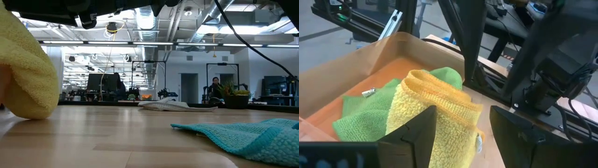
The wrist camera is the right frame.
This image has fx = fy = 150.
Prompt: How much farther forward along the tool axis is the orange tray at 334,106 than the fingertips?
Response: Around 11.8 cm

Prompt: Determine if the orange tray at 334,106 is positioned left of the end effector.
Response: Yes

